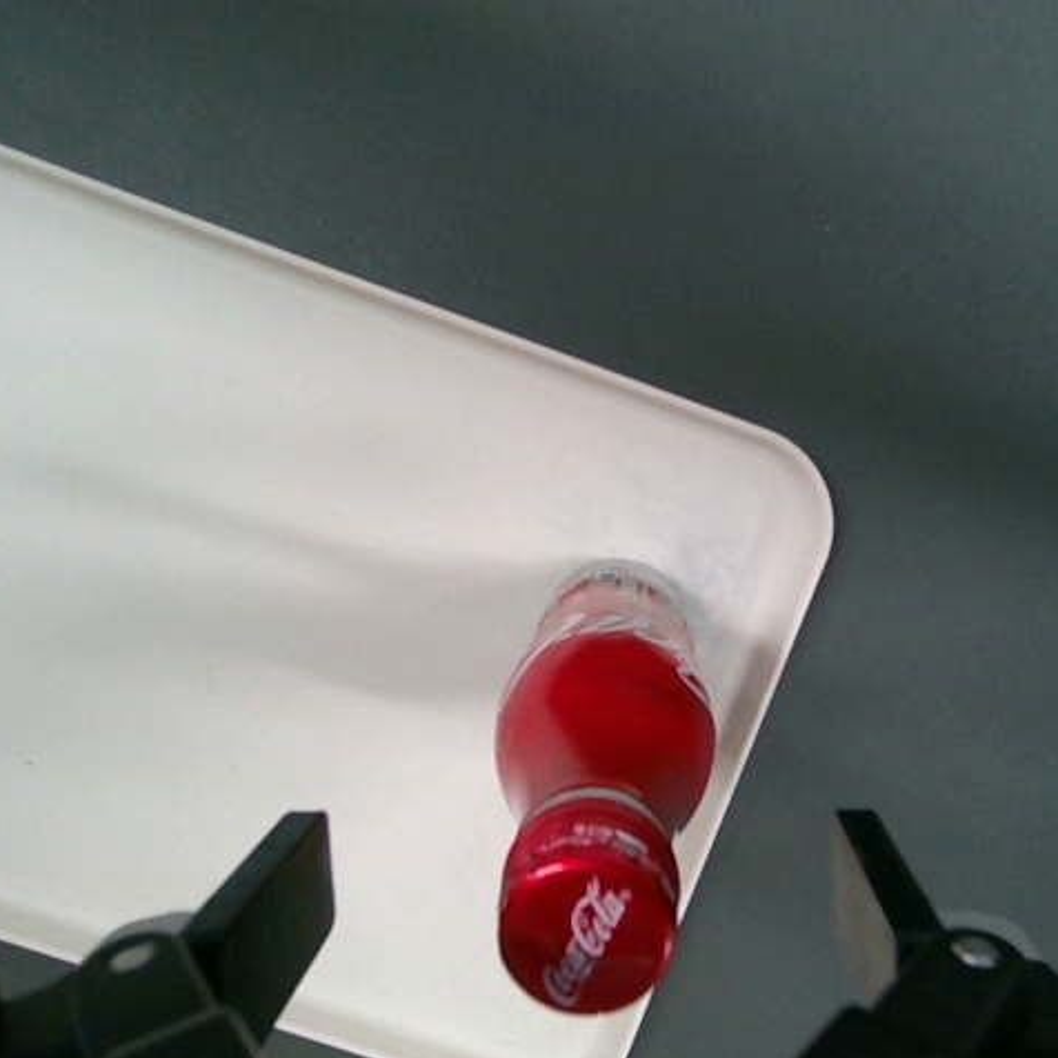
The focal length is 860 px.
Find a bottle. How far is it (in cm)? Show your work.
Location: (603, 721)
Edge pixels: (503, 786), (703, 786)
Size in the image = 703 - 503 = 200 px
Real size ~ 4.3 cm
Distance from the camera = focal length * real size / size in the image = 860 * 4.3 / 200 = 18.5 cm
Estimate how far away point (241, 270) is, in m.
0.288
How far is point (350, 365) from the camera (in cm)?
29.3
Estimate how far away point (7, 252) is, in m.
0.285
